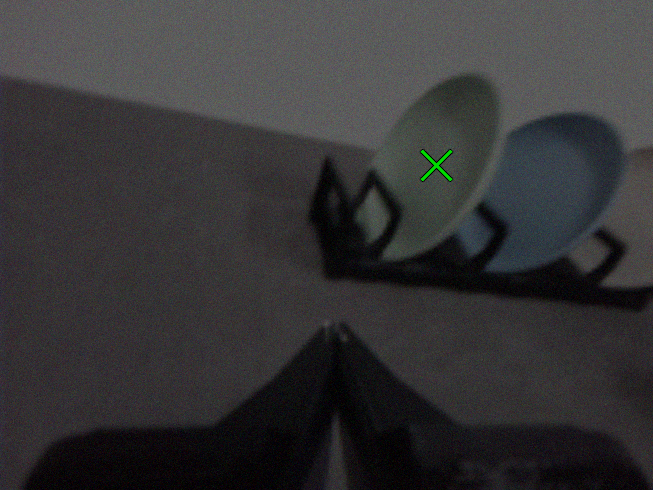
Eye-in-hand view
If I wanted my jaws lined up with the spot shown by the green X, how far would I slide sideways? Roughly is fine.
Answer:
Right: 11 cm
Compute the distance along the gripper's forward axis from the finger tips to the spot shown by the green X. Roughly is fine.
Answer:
37 cm
